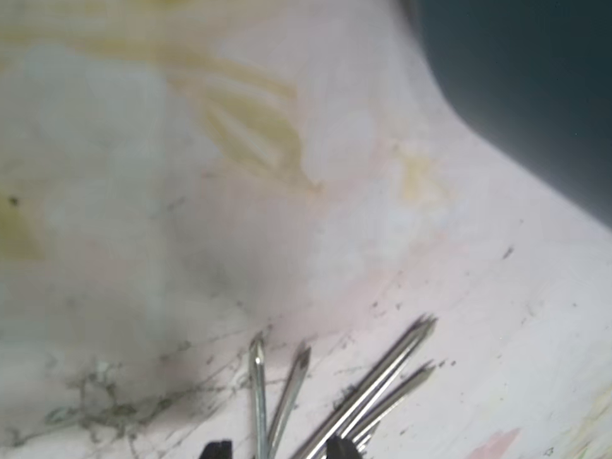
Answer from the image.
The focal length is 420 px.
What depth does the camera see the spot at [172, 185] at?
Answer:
Approximately 66 millimetres
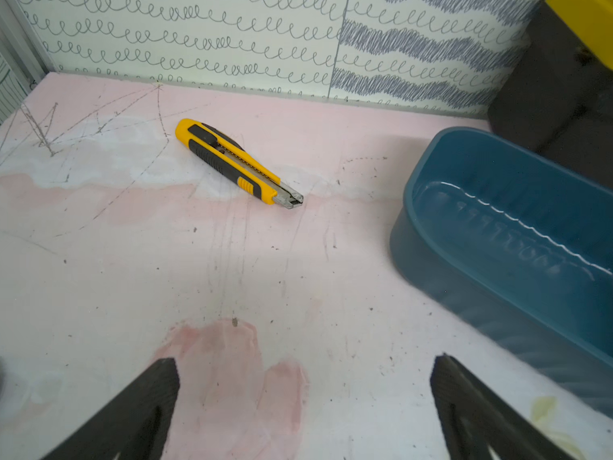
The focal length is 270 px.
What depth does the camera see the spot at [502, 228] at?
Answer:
Approximately 286 millimetres
